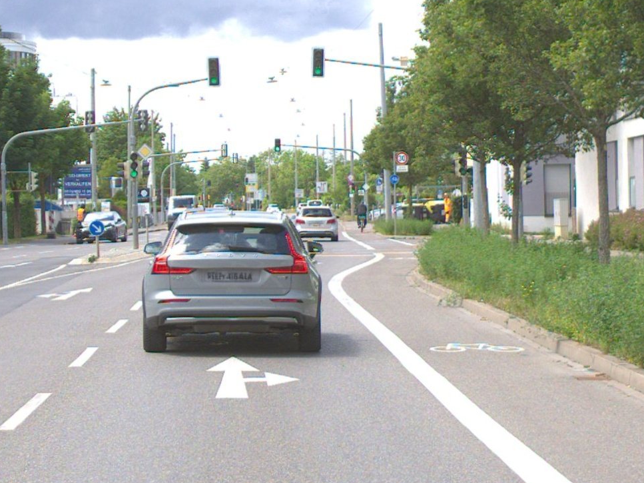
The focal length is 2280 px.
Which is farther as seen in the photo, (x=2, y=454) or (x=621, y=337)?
(x=621, y=337)

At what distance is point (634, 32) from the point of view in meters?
22.6

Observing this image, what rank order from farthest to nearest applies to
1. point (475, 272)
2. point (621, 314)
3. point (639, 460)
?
1. point (475, 272)
2. point (621, 314)
3. point (639, 460)

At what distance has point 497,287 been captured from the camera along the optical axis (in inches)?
1319

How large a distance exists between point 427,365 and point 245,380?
258 cm

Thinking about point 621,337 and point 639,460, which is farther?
point 621,337

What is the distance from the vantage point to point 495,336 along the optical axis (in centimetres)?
2474

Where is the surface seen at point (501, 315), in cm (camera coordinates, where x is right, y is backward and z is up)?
(226, -2888, -92)

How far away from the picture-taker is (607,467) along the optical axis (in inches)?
507

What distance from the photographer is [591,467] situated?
1287 centimetres

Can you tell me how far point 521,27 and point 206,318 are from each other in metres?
12.2

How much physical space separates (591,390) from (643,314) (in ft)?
5.36

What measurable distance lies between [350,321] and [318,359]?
641cm

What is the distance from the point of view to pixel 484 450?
45.3 feet

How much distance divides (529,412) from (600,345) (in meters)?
6.28

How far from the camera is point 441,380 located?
19.0 meters

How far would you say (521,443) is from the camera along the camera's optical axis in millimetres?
14131

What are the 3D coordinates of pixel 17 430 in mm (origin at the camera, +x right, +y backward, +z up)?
(-1997, -14923, -1228)

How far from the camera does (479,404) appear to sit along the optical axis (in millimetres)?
16757

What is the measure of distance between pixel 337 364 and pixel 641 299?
9.36 feet

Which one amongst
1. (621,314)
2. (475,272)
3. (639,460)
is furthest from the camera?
(475,272)

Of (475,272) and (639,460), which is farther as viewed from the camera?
(475,272)

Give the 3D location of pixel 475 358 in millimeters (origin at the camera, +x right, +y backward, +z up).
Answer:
(1452, -21715, -1104)
